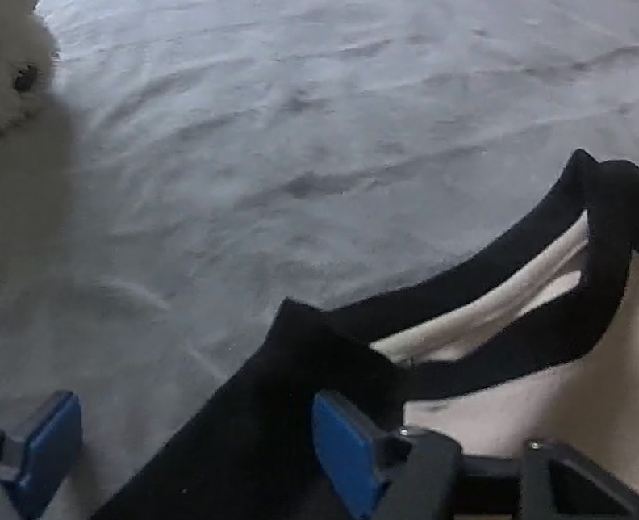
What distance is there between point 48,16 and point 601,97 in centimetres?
39.8

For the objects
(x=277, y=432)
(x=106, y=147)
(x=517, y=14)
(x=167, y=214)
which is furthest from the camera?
(x=517, y=14)

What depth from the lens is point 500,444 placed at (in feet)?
0.50

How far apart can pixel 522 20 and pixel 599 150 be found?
18.6 centimetres

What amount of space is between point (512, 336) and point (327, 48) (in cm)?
24.4

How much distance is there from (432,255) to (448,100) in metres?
0.13

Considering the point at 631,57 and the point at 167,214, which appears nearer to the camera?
the point at 167,214

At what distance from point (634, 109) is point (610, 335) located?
0.21 metres

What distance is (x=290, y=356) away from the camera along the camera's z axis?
0.16 m

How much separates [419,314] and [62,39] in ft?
1.04

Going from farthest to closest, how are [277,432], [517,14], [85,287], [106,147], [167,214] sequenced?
1. [517,14]
2. [106,147]
3. [167,214]
4. [85,287]
5. [277,432]

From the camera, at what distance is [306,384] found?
15.8 cm

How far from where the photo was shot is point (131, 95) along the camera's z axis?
0.31 m

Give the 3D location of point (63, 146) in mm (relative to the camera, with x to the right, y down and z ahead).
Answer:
(-121, -55, 268)

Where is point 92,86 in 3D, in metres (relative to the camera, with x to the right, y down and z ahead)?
(-0.125, -0.099, 0.314)

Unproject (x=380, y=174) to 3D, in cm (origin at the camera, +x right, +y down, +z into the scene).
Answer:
(2.7, -3.7, 26.2)

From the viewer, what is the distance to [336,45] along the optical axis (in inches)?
14.30

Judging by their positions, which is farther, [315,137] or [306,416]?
[315,137]

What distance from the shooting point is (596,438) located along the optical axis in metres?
0.17

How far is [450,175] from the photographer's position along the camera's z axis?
0.873 ft

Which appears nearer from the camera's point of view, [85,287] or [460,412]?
[460,412]

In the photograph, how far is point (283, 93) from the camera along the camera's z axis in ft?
1.02

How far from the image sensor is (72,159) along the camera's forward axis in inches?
10.20
